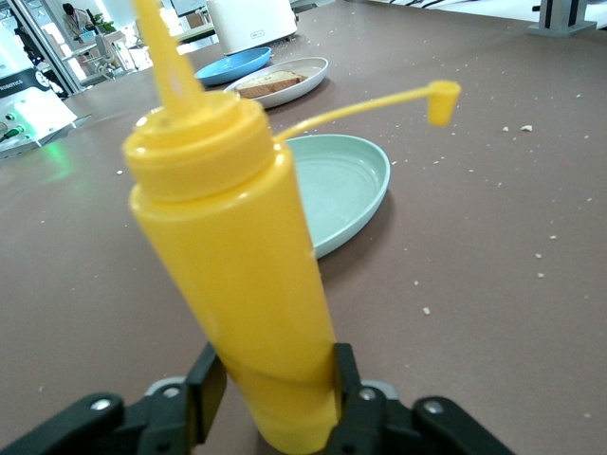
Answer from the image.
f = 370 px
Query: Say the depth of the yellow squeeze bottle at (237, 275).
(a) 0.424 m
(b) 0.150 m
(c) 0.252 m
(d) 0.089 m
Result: (d) 0.089 m
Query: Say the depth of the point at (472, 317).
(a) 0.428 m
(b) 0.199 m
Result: (b) 0.199 m
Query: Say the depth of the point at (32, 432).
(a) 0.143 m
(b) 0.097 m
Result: (b) 0.097 m
